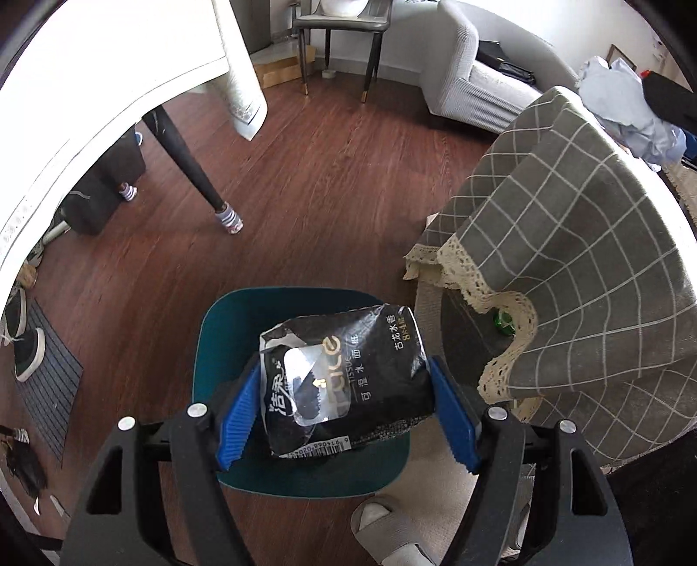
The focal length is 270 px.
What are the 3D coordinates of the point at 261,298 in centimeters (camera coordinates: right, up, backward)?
(-10.0, -1.2, -30.5)

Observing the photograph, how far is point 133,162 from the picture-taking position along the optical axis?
68.3 cm

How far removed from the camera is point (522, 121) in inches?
9.10

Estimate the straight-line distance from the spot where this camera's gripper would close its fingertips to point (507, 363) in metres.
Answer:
0.182

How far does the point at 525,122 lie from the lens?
228mm

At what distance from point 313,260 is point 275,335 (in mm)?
546

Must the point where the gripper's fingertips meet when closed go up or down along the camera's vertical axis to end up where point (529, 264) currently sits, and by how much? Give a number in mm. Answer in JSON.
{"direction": "up", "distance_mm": 55}

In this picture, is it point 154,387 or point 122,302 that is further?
point 122,302

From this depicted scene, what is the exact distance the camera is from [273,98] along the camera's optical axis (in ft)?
3.449

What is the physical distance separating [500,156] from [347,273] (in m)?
0.429

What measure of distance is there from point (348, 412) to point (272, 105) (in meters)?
1.339

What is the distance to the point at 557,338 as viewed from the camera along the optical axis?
6.90 inches

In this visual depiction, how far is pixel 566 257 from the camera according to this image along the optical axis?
0.176 metres

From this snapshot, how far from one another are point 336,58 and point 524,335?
175.1cm

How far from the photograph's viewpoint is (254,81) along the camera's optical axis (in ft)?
1.085

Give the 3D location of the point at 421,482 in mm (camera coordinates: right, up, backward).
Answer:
(155, -397, -427)

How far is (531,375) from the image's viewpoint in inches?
7.15

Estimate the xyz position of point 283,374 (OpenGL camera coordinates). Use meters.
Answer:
(-0.023, -0.032, -0.093)

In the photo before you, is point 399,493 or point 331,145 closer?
point 399,493

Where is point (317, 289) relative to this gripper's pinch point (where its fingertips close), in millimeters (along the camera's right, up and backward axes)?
(-31, 34, -163)

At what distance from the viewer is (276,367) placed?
9.4 centimetres

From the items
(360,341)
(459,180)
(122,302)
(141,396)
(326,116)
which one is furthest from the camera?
(326,116)

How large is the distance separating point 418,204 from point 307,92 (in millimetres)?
899

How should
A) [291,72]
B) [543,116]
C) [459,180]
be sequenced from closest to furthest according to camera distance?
[543,116], [459,180], [291,72]

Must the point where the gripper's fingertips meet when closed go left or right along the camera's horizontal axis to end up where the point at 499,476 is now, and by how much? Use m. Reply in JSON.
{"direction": "right", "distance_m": 0.037}

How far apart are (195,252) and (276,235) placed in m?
0.231

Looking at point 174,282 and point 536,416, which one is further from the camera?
point 174,282
